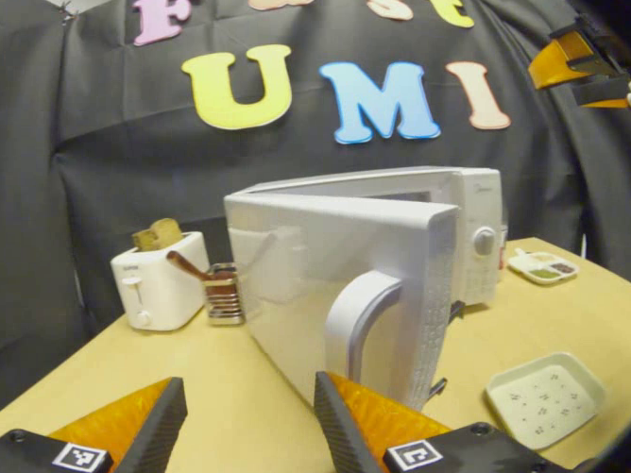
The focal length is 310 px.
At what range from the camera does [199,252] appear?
0.67 meters

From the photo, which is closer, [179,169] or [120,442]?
[120,442]

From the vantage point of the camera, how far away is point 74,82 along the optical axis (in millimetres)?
705

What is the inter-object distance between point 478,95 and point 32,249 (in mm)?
1646

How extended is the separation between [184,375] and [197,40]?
3.716 feet

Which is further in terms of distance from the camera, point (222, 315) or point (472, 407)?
point (222, 315)

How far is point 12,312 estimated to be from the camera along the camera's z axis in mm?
498

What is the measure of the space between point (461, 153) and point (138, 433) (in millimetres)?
1122

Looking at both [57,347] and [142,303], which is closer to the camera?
[142,303]

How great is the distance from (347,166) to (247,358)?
0.69 meters

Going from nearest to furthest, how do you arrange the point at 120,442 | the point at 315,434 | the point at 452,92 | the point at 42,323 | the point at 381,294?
the point at 120,442 → the point at 381,294 → the point at 315,434 → the point at 42,323 → the point at 452,92

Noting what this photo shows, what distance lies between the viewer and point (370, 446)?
0.08 m

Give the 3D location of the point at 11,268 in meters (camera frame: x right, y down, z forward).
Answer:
(-0.833, 0.100, 0.516)

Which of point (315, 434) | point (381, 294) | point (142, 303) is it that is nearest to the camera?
point (381, 294)

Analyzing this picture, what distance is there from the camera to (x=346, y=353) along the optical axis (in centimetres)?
14.9

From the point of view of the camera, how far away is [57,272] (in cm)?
68.4

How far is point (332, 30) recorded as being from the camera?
2.736 feet

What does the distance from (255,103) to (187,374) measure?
0.84 metres

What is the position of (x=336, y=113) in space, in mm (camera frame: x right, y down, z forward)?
(84, -433, 879)

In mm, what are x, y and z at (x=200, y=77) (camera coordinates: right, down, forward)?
(-334, -587, 794)

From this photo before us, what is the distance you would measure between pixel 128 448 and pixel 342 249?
171 mm

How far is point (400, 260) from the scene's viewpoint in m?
0.15

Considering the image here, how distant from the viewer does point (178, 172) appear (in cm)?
82.5
